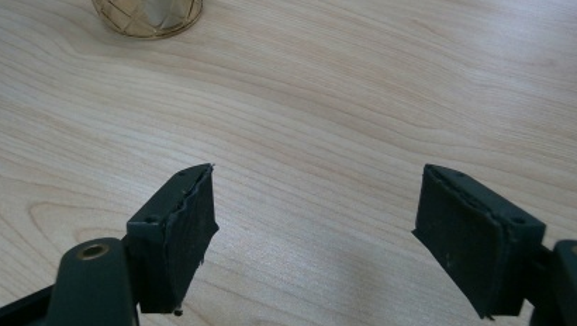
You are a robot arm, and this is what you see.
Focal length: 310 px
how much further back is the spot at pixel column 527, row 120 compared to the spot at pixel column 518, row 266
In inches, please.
4.4 inches

